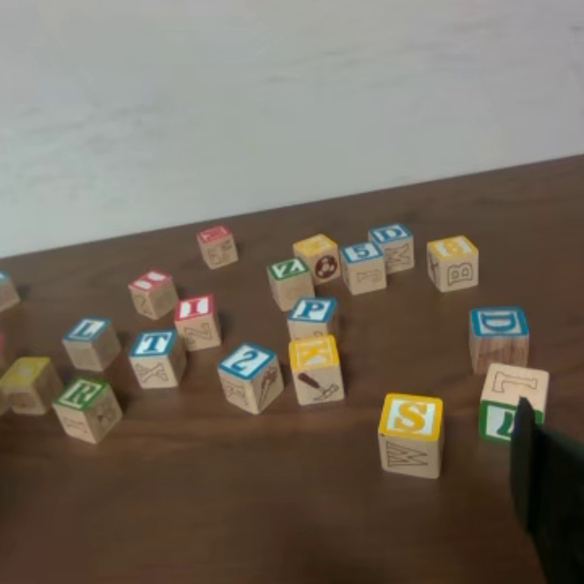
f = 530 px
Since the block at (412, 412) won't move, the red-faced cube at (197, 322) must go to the right in the image to meet it.
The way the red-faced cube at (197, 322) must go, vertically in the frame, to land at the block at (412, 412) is down.
